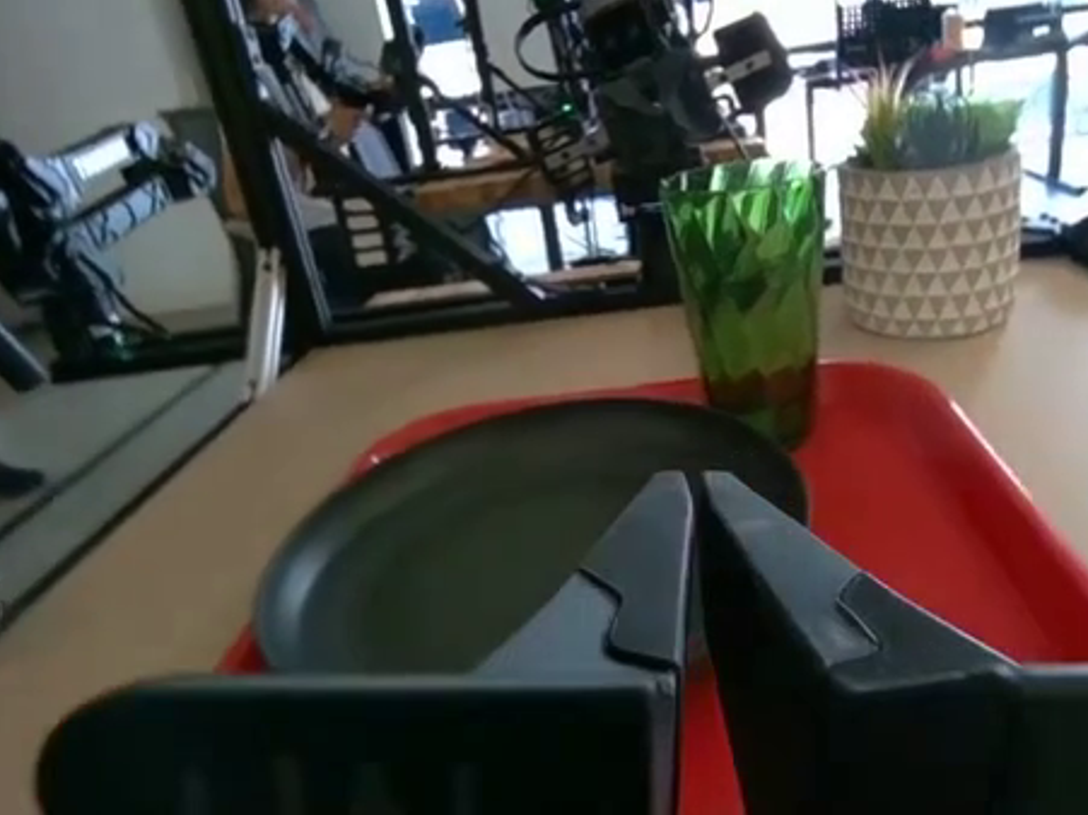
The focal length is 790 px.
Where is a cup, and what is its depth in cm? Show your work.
Pixel: (741, 206)
Edge pixels: (683, 303), (819, 303)
Size in the image = 819 - 683 = 136 px
Physical size ≈ 7.7 cm
Depth = focal length · physical size / size in the image = 790 · 7.7 / 136 = 44.7 cm
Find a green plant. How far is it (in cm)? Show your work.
Pixel: (929, 131)
Edge pixels: (867, 114), (1008, 146)
Size in the image = √((1008 - 867)² + (146 - 114)²) = 145 px
Physical size ≈ 10.2 cm
Depth = focal length · physical size / size in the image = 790 · 10.2 / 145 = 55.6 cm
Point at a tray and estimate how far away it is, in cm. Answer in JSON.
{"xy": [922, 509], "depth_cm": 38.9}
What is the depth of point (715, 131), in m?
0.557
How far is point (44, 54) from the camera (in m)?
4.055
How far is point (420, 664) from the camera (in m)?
0.338
